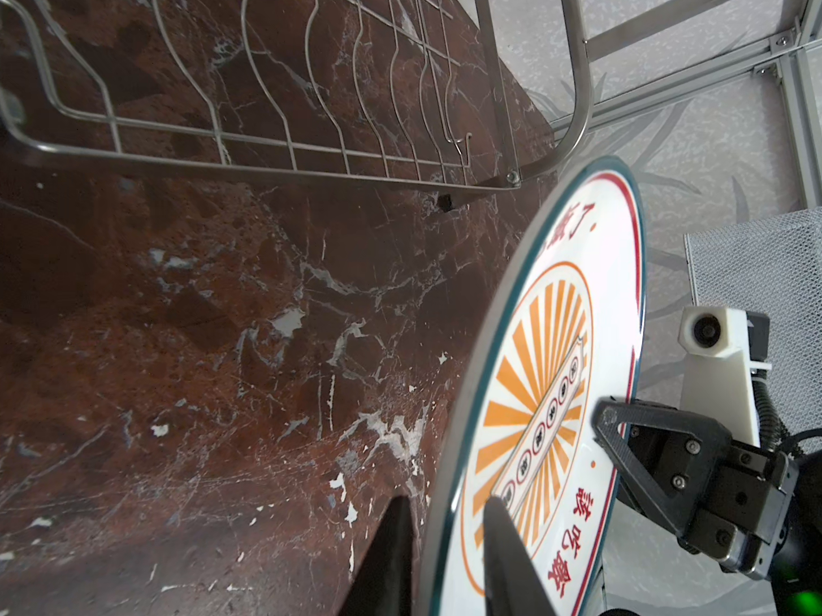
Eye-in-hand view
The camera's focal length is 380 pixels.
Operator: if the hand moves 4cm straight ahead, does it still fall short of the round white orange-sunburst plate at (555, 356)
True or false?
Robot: true
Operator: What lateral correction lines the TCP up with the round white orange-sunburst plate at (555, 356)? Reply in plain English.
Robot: Roughly 4.3cm right for the round white orange-sunburst plate at (555, 356).
